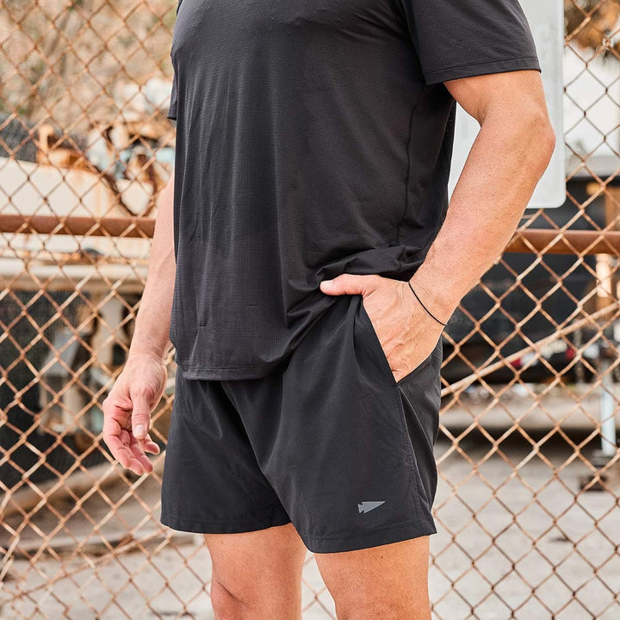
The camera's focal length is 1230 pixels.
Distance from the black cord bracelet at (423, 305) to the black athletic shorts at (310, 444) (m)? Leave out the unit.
0.23
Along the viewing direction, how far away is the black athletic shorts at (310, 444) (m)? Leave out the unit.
1.57
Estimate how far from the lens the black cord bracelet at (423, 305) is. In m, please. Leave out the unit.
1.56
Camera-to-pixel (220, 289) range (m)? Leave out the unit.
1.64
